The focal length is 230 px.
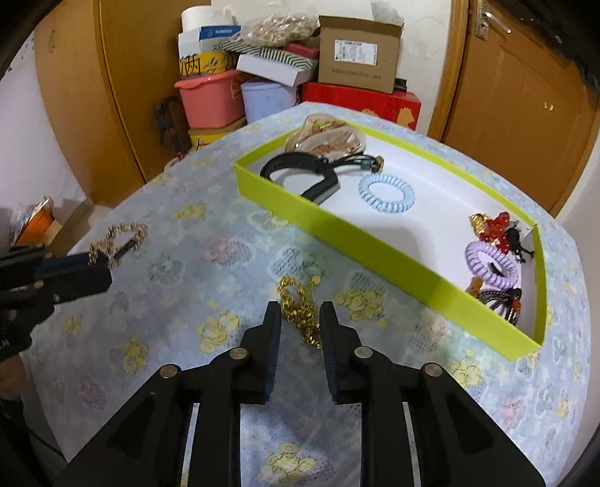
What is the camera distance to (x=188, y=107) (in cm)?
64.4

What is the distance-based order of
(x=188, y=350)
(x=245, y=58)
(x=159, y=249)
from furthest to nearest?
1. (x=245, y=58)
2. (x=159, y=249)
3. (x=188, y=350)

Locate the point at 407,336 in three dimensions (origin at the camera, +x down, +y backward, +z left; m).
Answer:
(0.052, -0.123, -0.066)

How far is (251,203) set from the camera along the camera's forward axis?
195mm

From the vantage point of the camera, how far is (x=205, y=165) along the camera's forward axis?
24.0 centimetres

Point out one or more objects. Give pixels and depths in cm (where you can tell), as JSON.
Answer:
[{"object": "lime-green tray", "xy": [338, 229], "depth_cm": 14.6}, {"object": "purple coil tie", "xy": [491, 264]}, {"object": "black headband", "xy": [304, 176], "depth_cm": 21.6}, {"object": "gold chain", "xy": [300, 307]}, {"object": "light-blue coil hair tie", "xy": [386, 193]}, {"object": "flowered tablecloth", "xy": [179, 270], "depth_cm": 15.3}]

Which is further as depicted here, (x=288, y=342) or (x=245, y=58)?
(x=245, y=58)

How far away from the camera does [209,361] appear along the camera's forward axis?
11.5cm

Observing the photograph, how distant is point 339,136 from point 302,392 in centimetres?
21.6

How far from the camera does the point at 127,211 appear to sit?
196 millimetres

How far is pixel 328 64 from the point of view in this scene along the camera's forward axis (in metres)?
0.546

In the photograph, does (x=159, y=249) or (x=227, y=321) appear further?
(x=159, y=249)

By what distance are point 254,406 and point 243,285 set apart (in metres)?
0.077

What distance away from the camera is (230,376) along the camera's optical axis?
61 mm

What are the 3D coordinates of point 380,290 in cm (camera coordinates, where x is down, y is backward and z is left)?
(2.6, -14.3, -5.3)

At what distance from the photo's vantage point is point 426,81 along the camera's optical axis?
58.2cm

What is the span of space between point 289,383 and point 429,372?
75mm

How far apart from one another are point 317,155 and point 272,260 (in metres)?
0.117
